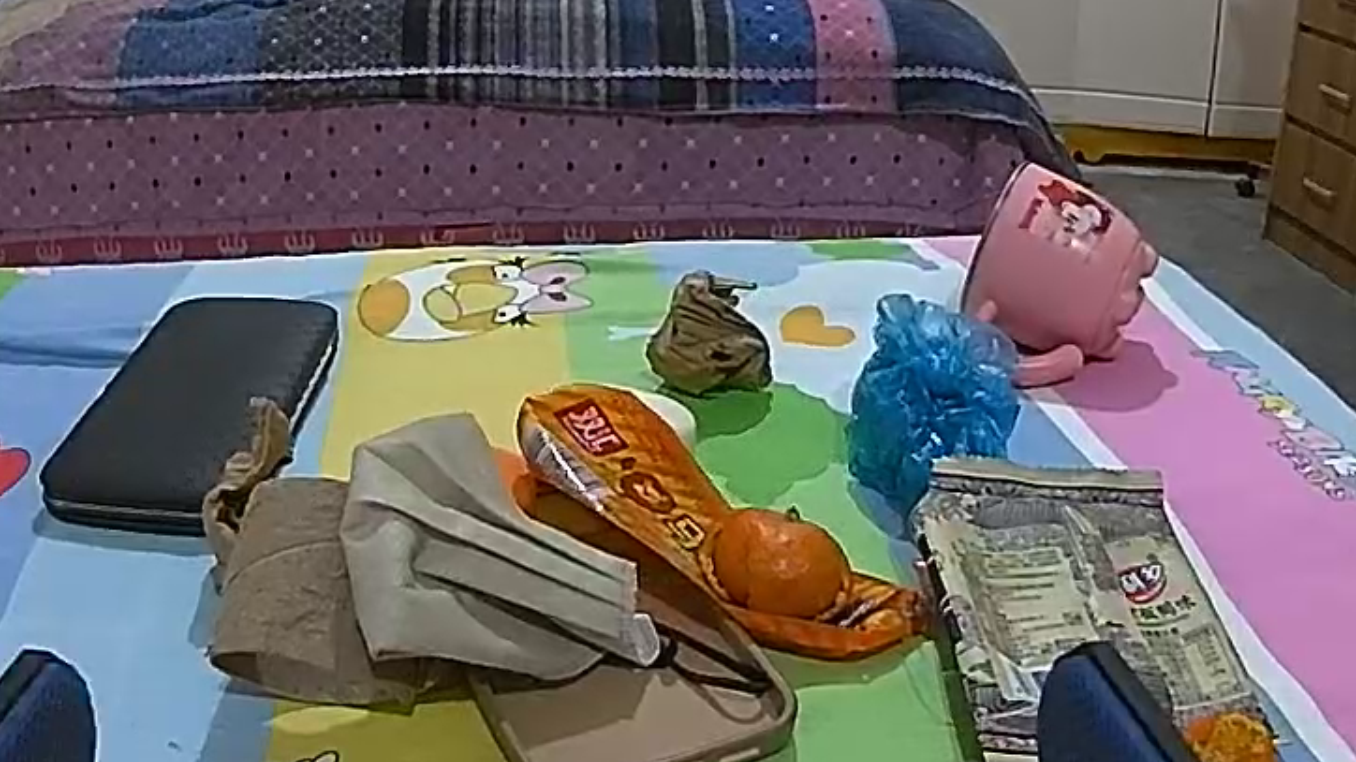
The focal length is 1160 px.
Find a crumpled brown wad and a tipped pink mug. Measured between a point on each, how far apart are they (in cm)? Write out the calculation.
Crumpled brown wad: at (710, 337), depth ≈ 44.7 cm
Tipped pink mug: at (1075, 272), depth ≈ 46.1 cm
Offset across the image ≈ 16.5 cm
Depth offset = 46.1 − 44.7 = 1.4 cm
Distance = √(offset across the image² + depth offset²) = √(16.5² + 1.4²) = 16.6 cm
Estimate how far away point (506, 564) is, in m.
0.29
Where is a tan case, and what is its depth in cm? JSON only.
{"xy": [635, 731], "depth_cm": 29.0}
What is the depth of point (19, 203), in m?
1.22
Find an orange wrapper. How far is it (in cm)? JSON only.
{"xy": [654, 515], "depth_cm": 35.3}
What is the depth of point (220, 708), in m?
0.30
